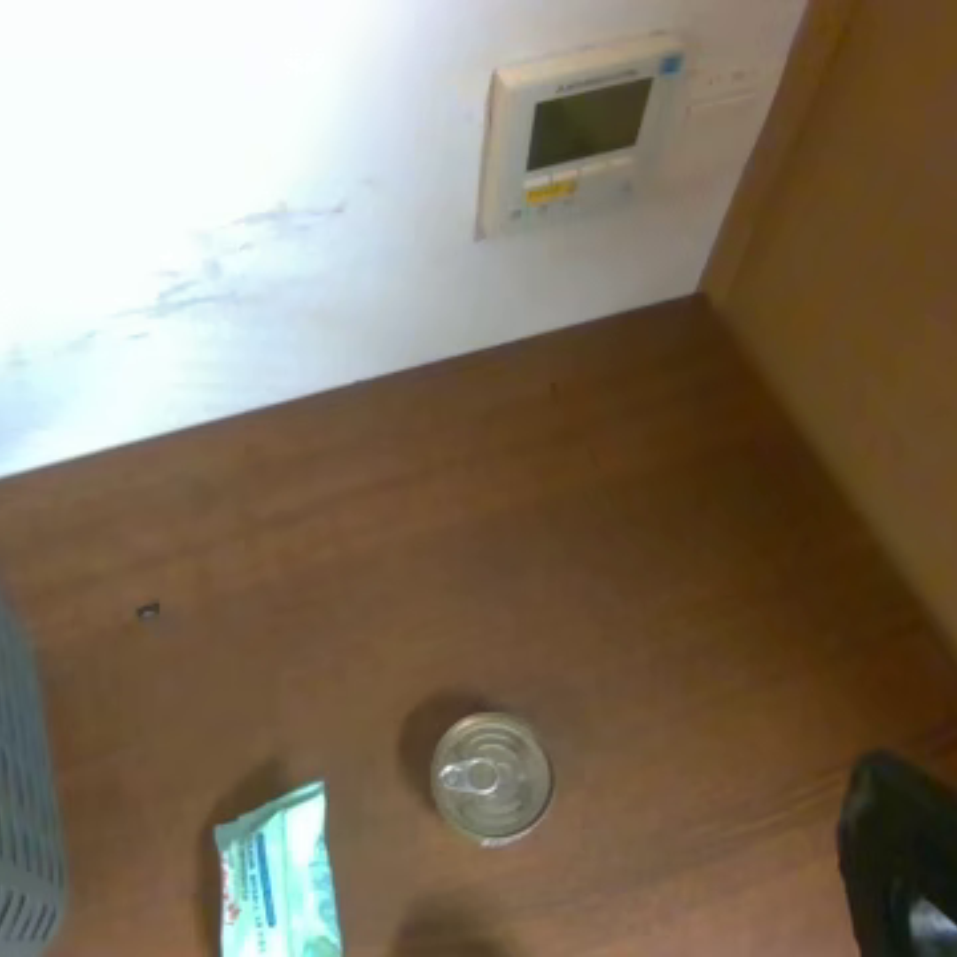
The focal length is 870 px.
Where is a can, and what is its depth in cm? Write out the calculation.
Position in the image: (495, 782)
Endpoints: (447, 733), (537, 823)
Span in the image = sqrt((537 - 447)^2 + (823 - 733)^2) = 127 px
Real span: about 7.4 cm
Depth = focal length * real span / span in the image = 870 * 7.4 / 127 = 50.7 cm
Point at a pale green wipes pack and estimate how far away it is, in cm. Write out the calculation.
Position in the image: (275, 865)
Endpoints: (220, 874), (327, 869)
Span in the image = sqrt((327 - 220)^2 + (874 - 869)^2) = 107 px
Real span: about 6.1 cm
Depth = focal length * real span / span in the image = 870 * 6.1 / 107 = 49.6 cm
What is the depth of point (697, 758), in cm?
56.1
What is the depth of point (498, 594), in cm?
62.0
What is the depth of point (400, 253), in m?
0.608
